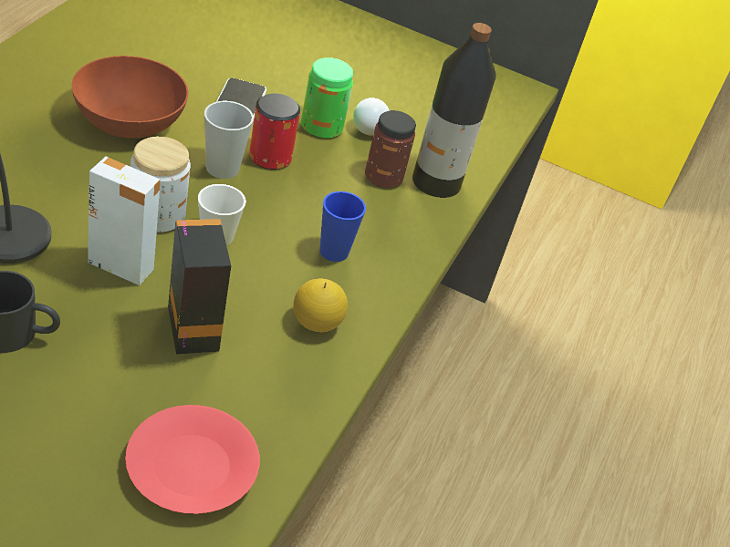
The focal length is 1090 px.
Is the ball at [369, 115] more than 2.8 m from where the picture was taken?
no
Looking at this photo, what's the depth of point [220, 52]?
2.08 m
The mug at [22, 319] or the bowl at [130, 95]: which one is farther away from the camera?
the bowl
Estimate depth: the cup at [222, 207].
1.70 m
